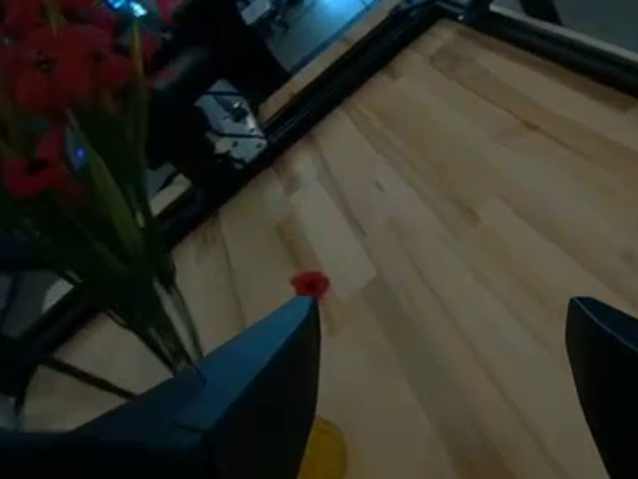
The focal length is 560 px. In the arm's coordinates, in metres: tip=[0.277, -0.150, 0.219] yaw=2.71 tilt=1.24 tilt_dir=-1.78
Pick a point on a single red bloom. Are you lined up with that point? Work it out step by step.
Single red bloom: pixel (310, 283)
Going straight down, the gripper lands: below the image
Offset right in the image ≈ -0.241 m
Offset up in the image ≈ 0.271 m
Image right, in the arm's axes = (cos(yaw), sin(yaw)) = (cos(2.71), sin(2.71)) = (-0.908, 0.418)
Image up, in the arm's axes = (-sin(yaw), cos(yaw)) = (-0.418, -0.908)
Move = offset right × image right + offset up × image up = -0.241 × (-0.908, 0.418) + 0.271 × (-0.418, -0.908) = (0.106, -0.347) m
New position = tip + move = (0.277, -0.150) + (0.106, -0.347) = (0.383, -0.497) m
Distance to move = √(0.106² + (-0.347)²) = 0.363 m
Lined up (within 0.02 m)? 0.363 ≥ 0.02, so no
